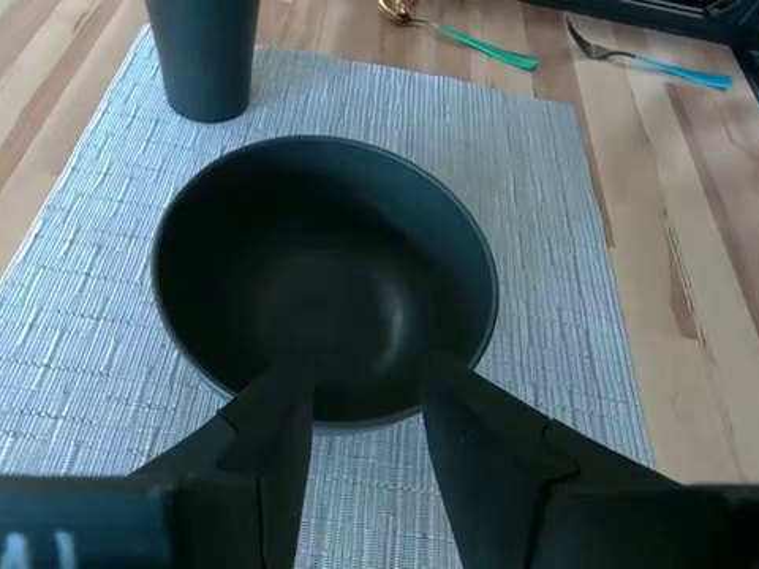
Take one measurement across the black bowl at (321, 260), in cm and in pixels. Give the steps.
Actual size ≈ 15.2 cm
Opposite edges: (163, 220), (488, 339)
Size in the image = √((488 − 163)² + (339 − 220)²) = 346 px
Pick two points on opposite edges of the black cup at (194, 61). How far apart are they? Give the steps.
Actual size ≈ 6.0 cm
Opposite edges: (160, 61), (252, 61)
Size in the image = 252 − 160 = 92 px
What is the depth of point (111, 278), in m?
0.292
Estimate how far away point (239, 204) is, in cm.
26.6
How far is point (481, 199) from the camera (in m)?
0.367
